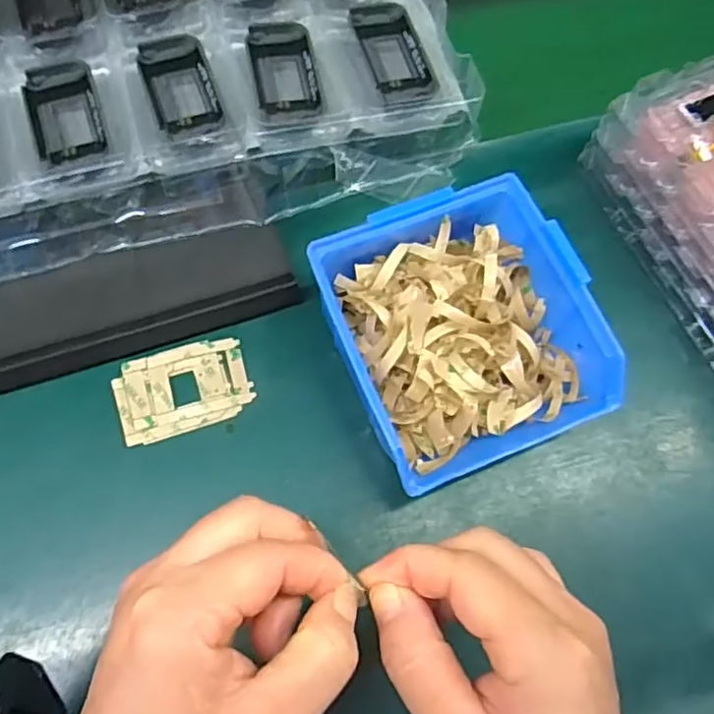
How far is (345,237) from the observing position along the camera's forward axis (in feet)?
1.081

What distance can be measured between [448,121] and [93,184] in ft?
0.668

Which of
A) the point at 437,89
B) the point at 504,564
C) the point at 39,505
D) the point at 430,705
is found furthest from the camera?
the point at 437,89

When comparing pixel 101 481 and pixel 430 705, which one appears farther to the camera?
pixel 101 481

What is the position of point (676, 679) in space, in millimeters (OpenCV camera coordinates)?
(158, 160, 320)

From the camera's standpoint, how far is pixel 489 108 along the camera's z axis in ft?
1.541

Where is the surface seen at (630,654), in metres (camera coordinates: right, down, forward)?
(0.138, 0.150, 0.325)

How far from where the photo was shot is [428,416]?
0.325m

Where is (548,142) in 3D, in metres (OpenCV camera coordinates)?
(0.124, -0.139, 0.416)

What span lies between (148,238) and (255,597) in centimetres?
22.7

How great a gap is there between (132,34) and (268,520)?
0.947 ft

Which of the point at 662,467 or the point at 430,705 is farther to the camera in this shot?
the point at 662,467

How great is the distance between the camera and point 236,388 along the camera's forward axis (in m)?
0.362

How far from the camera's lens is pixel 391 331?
1.065 ft

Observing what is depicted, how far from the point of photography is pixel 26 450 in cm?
34.6

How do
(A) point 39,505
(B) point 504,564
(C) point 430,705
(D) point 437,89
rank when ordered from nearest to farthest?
(C) point 430,705
(B) point 504,564
(A) point 39,505
(D) point 437,89

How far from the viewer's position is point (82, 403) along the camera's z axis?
0.353 m

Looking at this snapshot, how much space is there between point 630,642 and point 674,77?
1.026 feet

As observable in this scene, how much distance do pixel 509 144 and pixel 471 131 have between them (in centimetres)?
3.5

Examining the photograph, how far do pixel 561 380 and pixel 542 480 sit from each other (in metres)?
0.058

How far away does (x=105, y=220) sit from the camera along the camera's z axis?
349 mm

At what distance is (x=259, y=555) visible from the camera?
0.205 meters

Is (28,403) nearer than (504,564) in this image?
No
